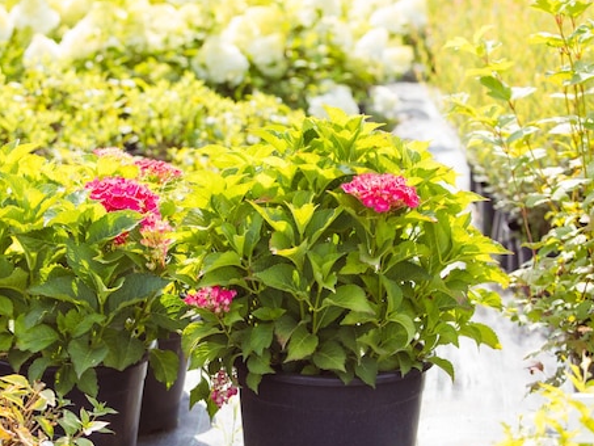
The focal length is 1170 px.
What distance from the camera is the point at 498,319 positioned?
4.71 metres

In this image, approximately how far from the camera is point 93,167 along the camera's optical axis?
3218 millimetres

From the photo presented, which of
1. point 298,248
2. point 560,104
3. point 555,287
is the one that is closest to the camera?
point 298,248

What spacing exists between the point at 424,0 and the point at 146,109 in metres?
4.54

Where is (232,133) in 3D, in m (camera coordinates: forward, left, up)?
(5.17, 0.28, 0.40)

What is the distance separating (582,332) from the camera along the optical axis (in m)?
3.38

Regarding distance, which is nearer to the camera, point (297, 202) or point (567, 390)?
point (297, 202)

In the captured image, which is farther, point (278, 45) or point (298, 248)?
point (278, 45)

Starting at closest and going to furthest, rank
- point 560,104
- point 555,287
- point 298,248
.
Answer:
point 298,248, point 555,287, point 560,104

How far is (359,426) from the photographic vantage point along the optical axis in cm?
287

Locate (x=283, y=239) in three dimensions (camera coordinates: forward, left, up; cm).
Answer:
(278, 3, -4)

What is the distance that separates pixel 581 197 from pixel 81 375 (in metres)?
1.73

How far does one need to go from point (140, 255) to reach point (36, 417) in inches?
22.3

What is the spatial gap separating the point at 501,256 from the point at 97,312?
9.09 ft

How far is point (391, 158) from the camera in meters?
2.96

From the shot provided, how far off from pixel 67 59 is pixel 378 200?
12.0 feet

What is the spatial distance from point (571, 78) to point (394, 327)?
0.90 metres

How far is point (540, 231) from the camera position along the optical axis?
5.12 metres

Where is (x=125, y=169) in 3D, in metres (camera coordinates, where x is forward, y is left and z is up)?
(3.18, 0.47, 0.14)

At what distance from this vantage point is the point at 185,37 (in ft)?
21.1

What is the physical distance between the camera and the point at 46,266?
9.42 ft

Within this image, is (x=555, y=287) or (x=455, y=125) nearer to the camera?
(x=555, y=287)

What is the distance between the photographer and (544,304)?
11.1 ft
